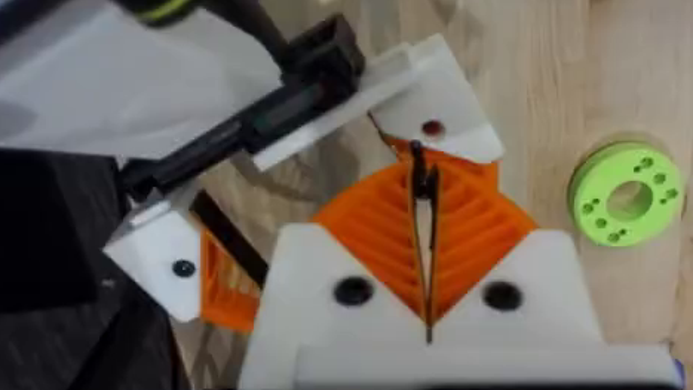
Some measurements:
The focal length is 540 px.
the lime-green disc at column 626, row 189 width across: 9 centimetres
